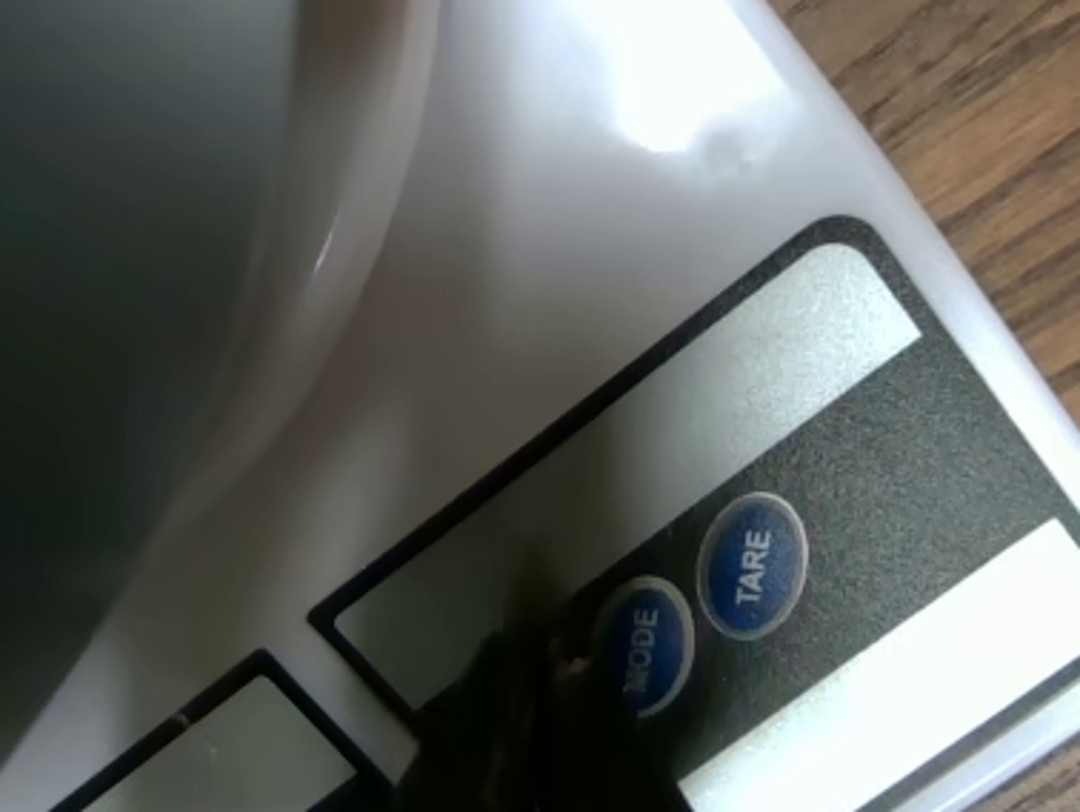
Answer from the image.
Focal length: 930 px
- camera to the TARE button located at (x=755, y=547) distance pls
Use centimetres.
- 9.3 cm.
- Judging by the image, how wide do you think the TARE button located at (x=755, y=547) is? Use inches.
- Maybe 0.4 in.
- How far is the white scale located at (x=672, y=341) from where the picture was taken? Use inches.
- Looks like 3.5 in.
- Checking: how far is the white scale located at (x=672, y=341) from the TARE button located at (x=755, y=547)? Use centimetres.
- It's about 2.3 cm.
